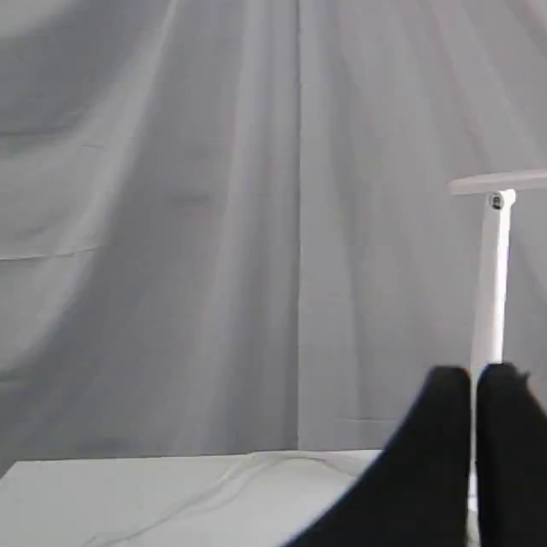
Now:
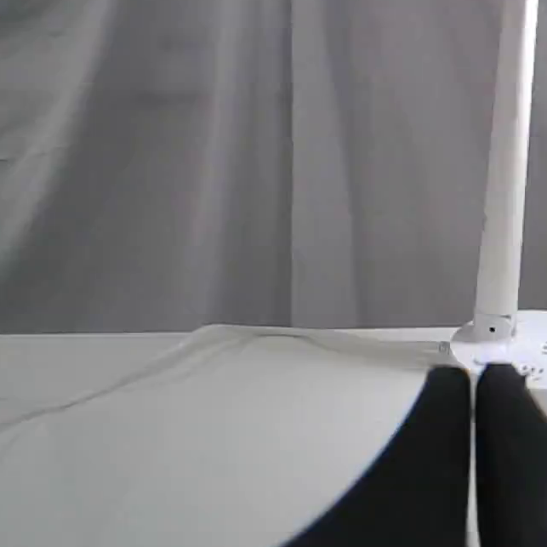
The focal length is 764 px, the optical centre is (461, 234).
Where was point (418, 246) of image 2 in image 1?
[412, 330]
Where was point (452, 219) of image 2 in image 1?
[442, 306]
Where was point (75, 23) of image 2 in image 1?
[105, 137]
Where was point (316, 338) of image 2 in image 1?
[332, 461]
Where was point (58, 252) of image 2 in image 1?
[85, 339]
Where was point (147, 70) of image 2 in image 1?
[169, 177]
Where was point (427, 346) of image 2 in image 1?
hidden
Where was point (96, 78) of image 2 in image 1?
[123, 185]
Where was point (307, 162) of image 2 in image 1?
[312, 256]
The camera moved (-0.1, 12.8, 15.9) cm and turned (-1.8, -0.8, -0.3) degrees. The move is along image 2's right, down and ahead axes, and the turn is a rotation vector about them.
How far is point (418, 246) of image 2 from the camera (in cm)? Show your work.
Match in image 1: (412, 330)
Lens distortion: small
Without the rotation = (412, 330) rotated by (1.8, 0.8, 0.3) degrees = (422, 305)
Parallax in y = 305 - 246 = 59 px
Pixels from centre = 305 - 234 = 71 px
Depth = (focal length × move down - pixels from centre × move ahead) / parallax = (764 × 12.8 - 71 × 15.9) / 59 = (9779.2 - 1128.9) / 59 = 8650.3 / 59 = 146.6 cm
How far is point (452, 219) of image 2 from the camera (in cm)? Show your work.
Match in image 1: (442, 306)
Lens distortion: small
Without the rotation = (442, 306) rotated by (1.8, 0.8, 0.3) degrees = (452, 282)
Parallax in y = 282 - 219 = 63 px
Pixels from centre = 282 - 234 = 48 px
Depth = (focal length × move down - pixels from centre × move ahead) / parallax = (764 × 12.8 - 48 × 15.9) / 63 = (9779.2 - 763.2) / 63 = 9016 / 63 = 143.1 cm
